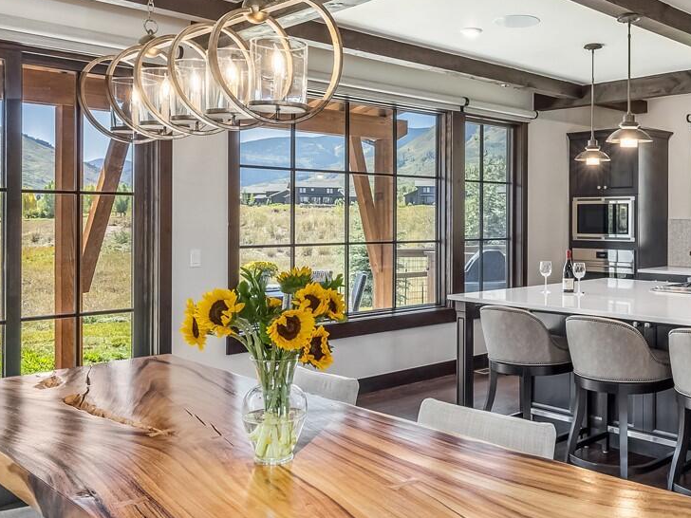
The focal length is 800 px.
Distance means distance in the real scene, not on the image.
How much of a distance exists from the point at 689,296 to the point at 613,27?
1766mm

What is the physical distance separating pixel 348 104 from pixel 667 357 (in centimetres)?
320

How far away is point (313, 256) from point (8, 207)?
6.71 ft

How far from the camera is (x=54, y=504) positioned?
67.1 inches

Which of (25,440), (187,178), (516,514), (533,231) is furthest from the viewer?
(533,231)

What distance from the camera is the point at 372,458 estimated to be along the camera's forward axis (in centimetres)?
187

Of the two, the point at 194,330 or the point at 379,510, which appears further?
the point at 194,330

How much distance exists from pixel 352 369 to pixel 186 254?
161 centimetres

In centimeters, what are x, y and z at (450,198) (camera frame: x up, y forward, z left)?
(49, 659, -90)

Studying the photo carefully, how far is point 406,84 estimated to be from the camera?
6147 mm

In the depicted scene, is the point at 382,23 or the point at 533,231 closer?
the point at 382,23

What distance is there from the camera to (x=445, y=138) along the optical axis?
659cm

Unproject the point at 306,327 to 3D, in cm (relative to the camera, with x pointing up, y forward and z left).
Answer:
(-15, 176, 8)

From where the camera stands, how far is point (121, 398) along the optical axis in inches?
104

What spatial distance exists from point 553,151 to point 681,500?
250 inches

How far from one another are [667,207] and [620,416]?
3.95m

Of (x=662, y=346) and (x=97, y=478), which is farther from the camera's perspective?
(x=662, y=346)

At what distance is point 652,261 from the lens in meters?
6.90

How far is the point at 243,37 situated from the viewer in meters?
2.21

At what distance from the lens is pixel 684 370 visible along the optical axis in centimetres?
321

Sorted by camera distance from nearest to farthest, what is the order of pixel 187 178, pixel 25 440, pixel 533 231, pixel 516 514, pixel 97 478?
pixel 516 514
pixel 97 478
pixel 25 440
pixel 187 178
pixel 533 231

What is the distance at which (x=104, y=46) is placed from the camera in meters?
4.54

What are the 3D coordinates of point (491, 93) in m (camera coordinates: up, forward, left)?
(1.42, 6.84, -1.28)
